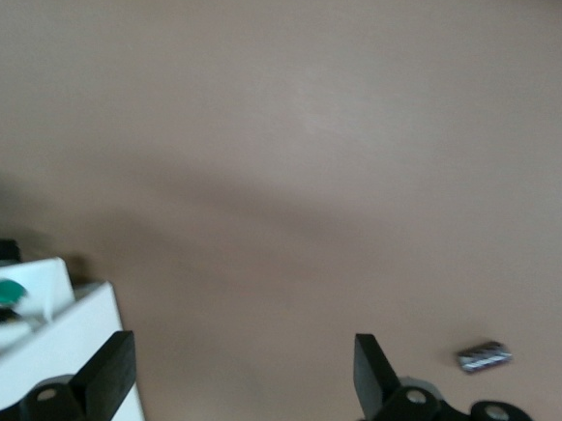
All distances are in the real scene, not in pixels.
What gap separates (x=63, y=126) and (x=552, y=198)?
26.91 inches

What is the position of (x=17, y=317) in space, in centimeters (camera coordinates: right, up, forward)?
(-29.8, -12.1, 41.5)

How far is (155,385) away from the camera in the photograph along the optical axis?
1.892 ft

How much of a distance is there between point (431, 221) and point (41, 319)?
506mm

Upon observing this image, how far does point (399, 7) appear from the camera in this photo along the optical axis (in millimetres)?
478

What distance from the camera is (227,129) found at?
0.510m

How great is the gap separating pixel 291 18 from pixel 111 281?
17.71 inches

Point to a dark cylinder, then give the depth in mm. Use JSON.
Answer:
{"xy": [484, 357], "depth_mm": 530}

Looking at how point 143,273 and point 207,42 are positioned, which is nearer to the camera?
point 207,42

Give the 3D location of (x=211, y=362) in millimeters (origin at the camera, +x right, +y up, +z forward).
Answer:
(-106, -232, 567)

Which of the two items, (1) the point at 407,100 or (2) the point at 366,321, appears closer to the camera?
(1) the point at 407,100

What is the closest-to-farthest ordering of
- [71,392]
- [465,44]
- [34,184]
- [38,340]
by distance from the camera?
[71,392]
[38,340]
[465,44]
[34,184]

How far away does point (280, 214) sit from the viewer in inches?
20.73

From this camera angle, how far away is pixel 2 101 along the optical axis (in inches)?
20.19

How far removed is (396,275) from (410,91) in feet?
0.834

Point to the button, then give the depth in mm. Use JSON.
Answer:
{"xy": [2, 291], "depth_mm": 416}

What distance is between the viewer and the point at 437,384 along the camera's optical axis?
561 millimetres

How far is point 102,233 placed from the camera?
53.9 cm

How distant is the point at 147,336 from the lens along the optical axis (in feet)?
1.848
